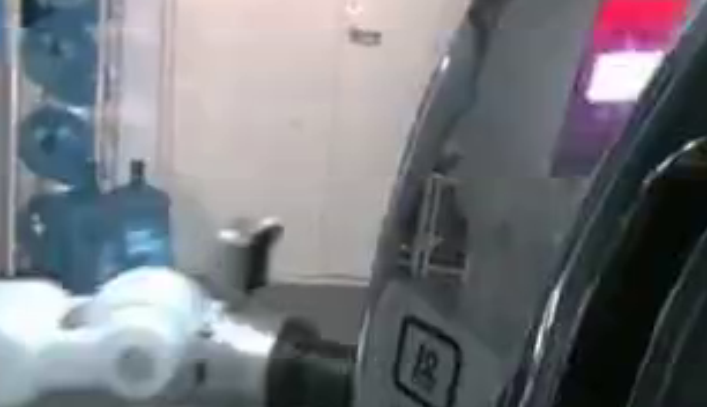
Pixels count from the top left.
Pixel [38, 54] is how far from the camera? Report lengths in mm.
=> 3382 millimetres
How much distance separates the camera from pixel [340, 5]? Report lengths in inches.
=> 138.9 inches
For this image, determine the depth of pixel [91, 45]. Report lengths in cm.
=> 340.8 centimetres
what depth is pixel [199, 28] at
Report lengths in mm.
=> 3465 millimetres
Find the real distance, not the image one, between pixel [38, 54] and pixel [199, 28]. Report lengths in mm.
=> 728 millimetres
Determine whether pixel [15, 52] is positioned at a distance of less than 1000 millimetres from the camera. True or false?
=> False
